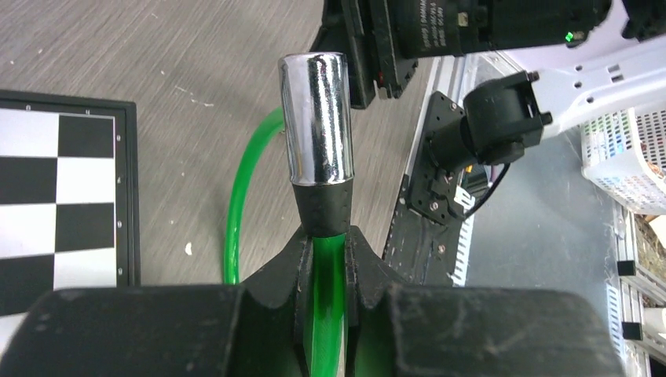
Taking the spot at pixel x=23, y=294 as the reference, the spot at pixel x=416, y=77 is farther away by 28.8 cm.
The real-world distance between the spot at pixel x=23, y=294 and the spot at pixel x=415, y=240 is approximately 36.2 cm.
The additional distance from the camera to the spot at pixel x=415, y=240, beyond the spot at pixel x=474, y=16, is 22.7 cm.
In camera coordinates, the spot at pixel x=137, y=118 has a depth of 30.2 cm.
The segment joining the spot at pixel x=649, y=76 and the spot at pixel x=289, y=193 has a length of 34.9 cm.
The distance of the spot at pixel x=137, y=118 from the spot at pixel x=474, y=16 is about 28.1 cm.
